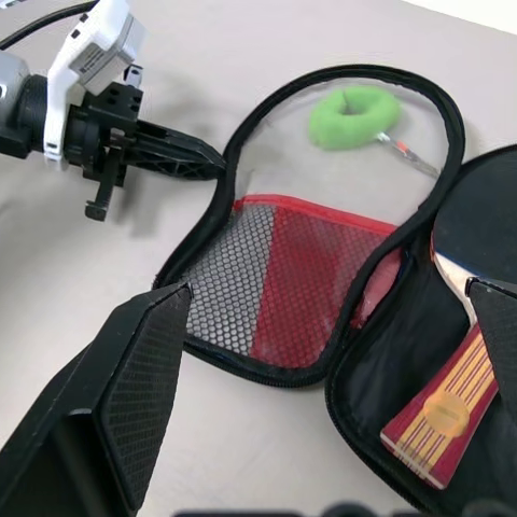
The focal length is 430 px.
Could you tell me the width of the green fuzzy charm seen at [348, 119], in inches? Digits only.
3.1
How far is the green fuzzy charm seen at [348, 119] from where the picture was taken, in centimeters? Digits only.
33.7
